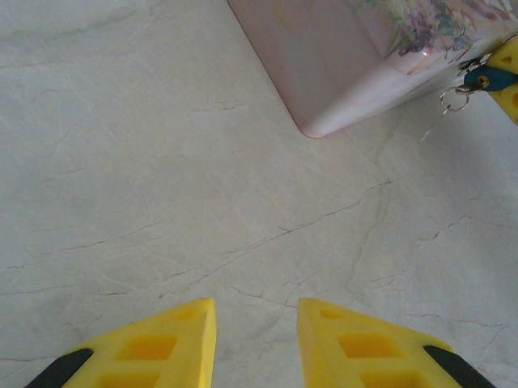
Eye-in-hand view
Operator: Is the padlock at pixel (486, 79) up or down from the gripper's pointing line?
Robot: up
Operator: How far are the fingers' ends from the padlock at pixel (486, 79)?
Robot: approximately 20.0 centimeters
